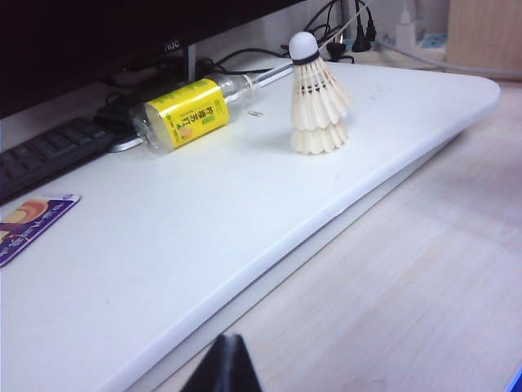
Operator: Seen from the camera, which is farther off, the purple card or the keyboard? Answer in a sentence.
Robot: That's the keyboard.
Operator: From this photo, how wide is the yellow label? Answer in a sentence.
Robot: I'd estimate 80mm.
